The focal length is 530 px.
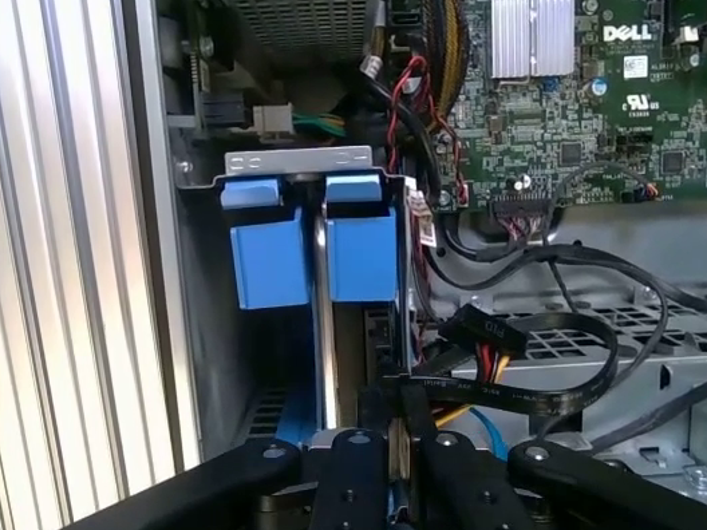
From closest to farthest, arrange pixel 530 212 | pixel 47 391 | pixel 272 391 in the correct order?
1. pixel 272 391
2. pixel 530 212
3. pixel 47 391

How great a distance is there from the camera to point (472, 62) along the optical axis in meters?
0.28

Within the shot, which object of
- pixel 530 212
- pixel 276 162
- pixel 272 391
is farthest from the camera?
pixel 530 212

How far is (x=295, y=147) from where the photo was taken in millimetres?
223

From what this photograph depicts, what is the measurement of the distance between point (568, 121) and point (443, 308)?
127 millimetres

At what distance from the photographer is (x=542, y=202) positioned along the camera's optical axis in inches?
11.69

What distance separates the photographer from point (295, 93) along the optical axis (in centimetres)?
28.4

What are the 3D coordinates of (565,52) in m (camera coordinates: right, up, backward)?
(0.113, 0.113, -0.278)

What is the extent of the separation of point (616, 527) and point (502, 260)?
0.760ft

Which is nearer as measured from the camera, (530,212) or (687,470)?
(687,470)

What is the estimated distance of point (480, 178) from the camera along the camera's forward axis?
295 millimetres

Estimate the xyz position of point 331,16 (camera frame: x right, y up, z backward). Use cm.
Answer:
(-0.8, 9.3, -19.6)

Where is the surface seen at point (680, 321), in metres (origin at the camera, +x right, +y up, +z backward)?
(0.171, -0.030, -0.274)

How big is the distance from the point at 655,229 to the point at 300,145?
0.737ft

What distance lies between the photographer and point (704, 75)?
287 mm

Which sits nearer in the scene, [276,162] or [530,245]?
[276,162]

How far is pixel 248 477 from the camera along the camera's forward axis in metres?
0.10

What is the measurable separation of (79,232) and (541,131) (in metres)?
0.28

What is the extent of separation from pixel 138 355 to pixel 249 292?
20.9cm

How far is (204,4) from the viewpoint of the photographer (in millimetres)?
170

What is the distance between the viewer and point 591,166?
293 millimetres

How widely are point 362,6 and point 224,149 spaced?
0.232 ft

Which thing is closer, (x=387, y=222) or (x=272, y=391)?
(x=387, y=222)
